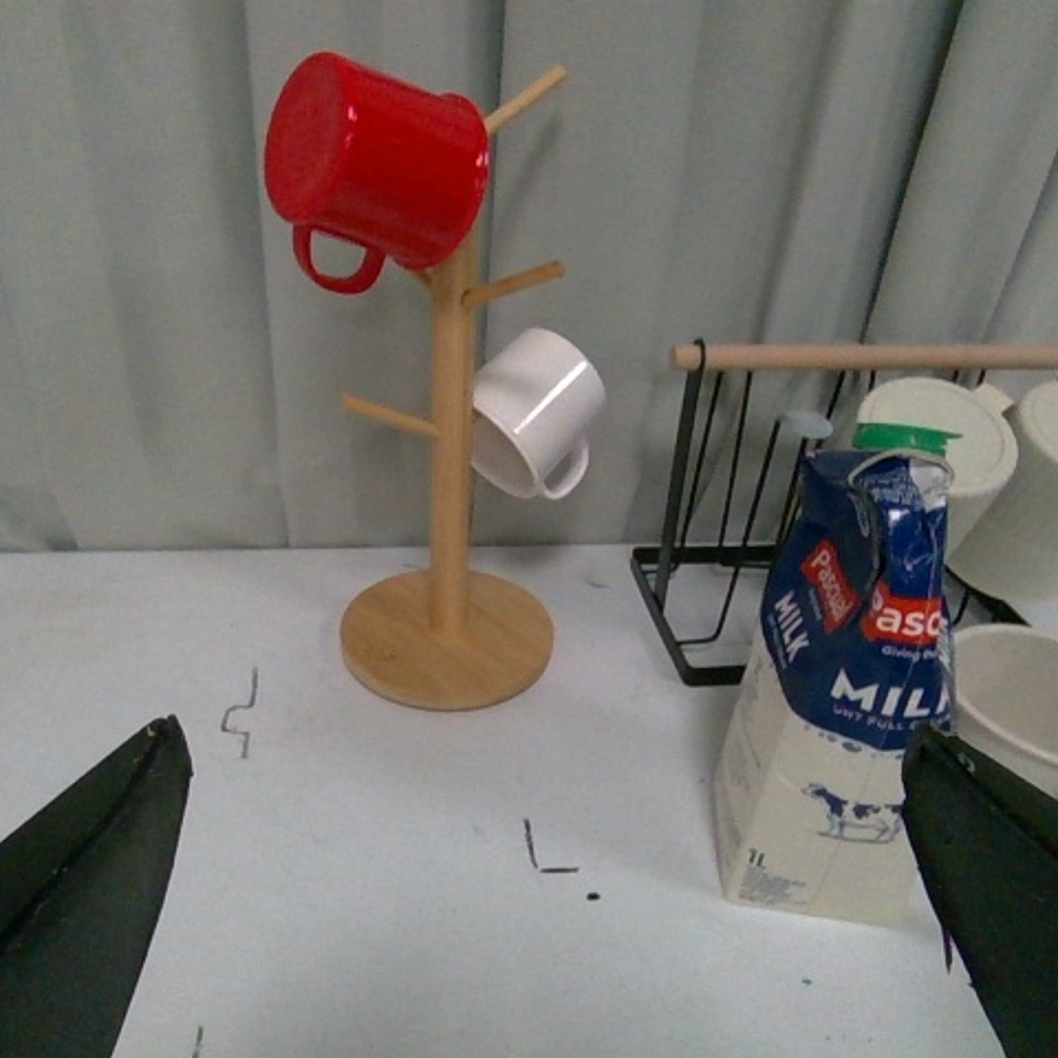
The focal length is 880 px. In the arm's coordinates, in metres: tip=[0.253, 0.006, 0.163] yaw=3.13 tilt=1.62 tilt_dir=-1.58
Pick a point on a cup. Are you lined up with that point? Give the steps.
Cup: pixel (538, 395)
Where the gripper would land if it went straight down: below the image
Gap right in the image: about 0.040 m
Gap up in the image: about 0.358 m
Image right, in the arm's axes = (cos(yaw), sin(yaw)) = (cos(3.13), sin(3.13)) = (-1.000, 0.012)
Image up, in the arm's axes = (-sin(yaw), cos(yaw)) = (-0.012, -1.000)
Move = gap right * image right + gap up * image up = 0.040 * (-1.000, 0.012) + 0.358 * (-0.012, -1.000) = (-0.044, -0.358) m
Target = tip + move = (0.253, 0.006) + (-0.044, -0.358) = (0.209, -0.352) m
Distance to move = sqrt((-0.044)^2 + (-0.358)^2) = 0.361 m
Lined up (within 0.02 m)? 0.361 >= 0.02, so no
